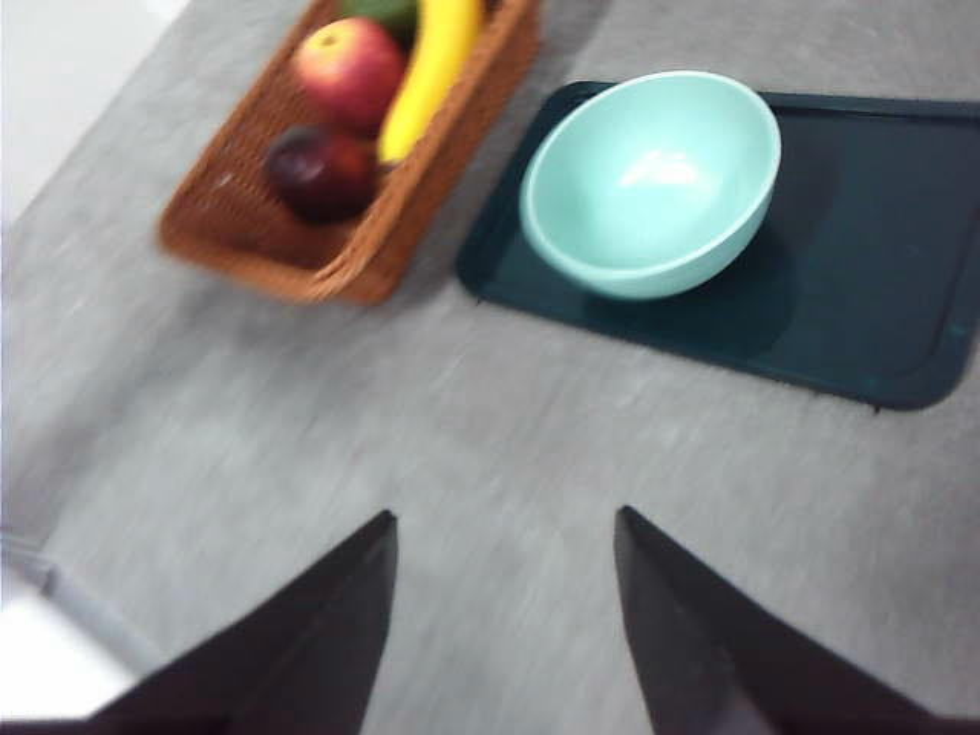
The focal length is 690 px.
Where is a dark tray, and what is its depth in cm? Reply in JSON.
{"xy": [849, 299], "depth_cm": 31.6}
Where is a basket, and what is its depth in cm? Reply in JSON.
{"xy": [222, 222], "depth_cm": 49.3}
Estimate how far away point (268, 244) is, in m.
0.50
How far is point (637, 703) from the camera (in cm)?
27.9
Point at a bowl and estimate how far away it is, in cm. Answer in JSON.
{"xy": [648, 190], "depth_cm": 37.9}
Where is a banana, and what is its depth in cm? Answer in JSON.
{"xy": [450, 23], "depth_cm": 45.3}
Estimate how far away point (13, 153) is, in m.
0.68
